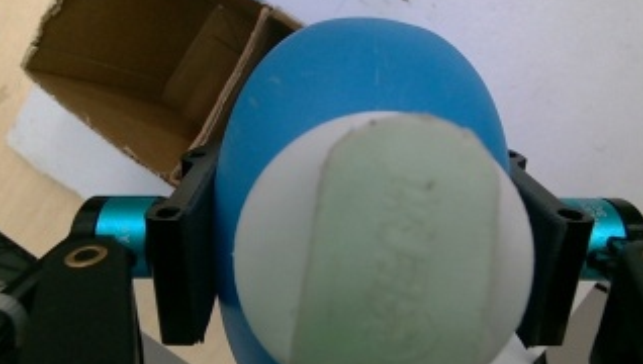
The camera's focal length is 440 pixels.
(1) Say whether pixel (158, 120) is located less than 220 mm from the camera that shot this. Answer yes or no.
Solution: No
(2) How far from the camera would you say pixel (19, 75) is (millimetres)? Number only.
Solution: 407
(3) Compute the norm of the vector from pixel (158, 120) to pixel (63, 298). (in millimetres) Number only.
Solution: 262
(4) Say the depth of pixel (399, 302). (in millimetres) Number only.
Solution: 62
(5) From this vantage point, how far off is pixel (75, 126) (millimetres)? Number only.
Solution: 390
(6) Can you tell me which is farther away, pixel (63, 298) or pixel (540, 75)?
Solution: pixel (540, 75)
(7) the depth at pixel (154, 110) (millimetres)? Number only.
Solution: 326
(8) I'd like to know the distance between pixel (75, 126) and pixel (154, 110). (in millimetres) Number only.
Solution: 117
